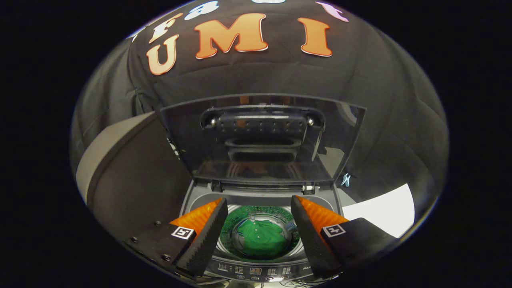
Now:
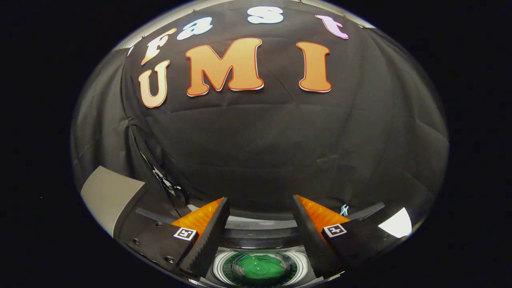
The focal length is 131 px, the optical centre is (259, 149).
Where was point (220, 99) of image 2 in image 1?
[227, 59]
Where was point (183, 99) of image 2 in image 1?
[191, 62]
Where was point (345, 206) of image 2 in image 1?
[347, 175]
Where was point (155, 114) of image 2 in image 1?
[163, 79]
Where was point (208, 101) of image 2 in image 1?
[216, 61]
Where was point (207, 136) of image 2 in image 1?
[214, 93]
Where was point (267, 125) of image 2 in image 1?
[271, 80]
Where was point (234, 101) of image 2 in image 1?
[240, 60]
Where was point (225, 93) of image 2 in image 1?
[232, 53]
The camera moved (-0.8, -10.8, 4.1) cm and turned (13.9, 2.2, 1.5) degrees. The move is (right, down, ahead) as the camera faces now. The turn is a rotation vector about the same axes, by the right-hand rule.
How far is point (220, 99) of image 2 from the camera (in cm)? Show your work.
Match in image 1: (227, 59)
Lens distortion: too large to triangulate
Depth ~ 54.2 cm
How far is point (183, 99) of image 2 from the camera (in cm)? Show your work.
Match in image 1: (191, 62)
Lens distortion: too large to triangulate
Depth ~ 55.1 cm
